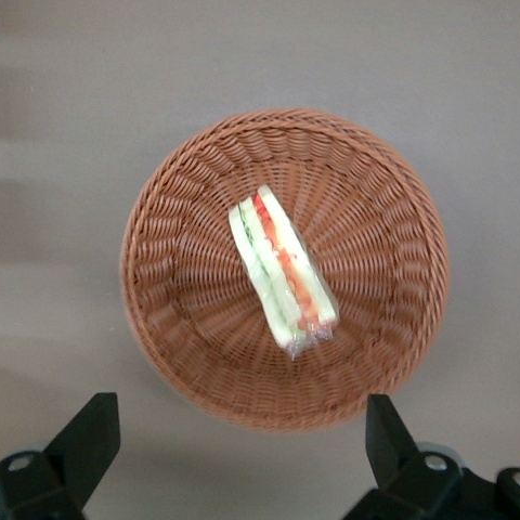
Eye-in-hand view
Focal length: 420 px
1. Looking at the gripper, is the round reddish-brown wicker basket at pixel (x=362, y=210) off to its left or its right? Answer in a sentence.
With respect to the fingers, the round reddish-brown wicker basket at pixel (x=362, y=210) is located on the right.
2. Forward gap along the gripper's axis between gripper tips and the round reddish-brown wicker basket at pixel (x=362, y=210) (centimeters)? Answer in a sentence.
The axial distance from the jaws to the round reddish-brown wicker basket at pixel (x=362, y=210) is 25.3 cm.
